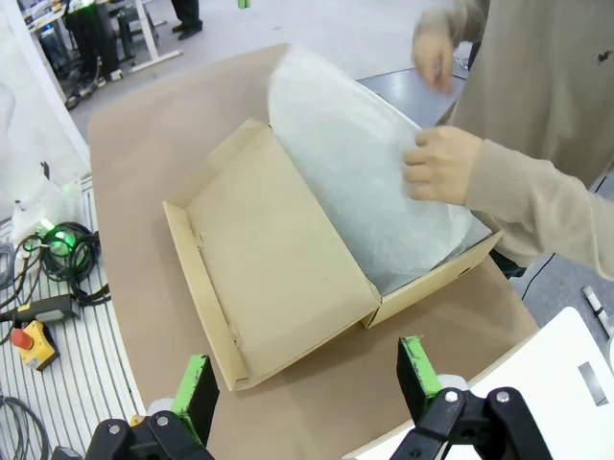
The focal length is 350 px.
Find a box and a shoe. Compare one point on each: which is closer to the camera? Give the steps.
Box: at (278, 287), depth ≈ 44.9 cm
Shoe: at (188, 33), depth ≈ 271.9 cm
Compare the depths: 44.9 < 271.9
Closer: box
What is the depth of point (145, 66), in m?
2.522
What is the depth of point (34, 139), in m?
1.408
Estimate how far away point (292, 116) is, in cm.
48.8
